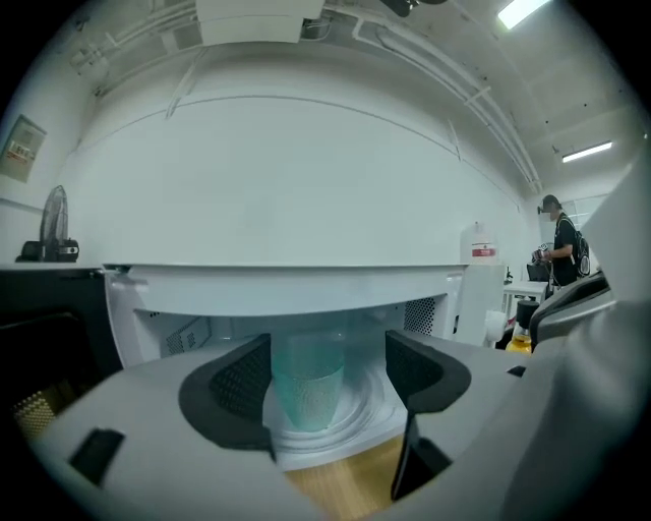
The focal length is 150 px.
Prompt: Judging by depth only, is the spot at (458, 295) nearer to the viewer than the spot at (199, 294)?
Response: nope

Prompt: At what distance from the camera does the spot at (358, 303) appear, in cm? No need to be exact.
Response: 10

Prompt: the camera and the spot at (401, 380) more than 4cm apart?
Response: yep

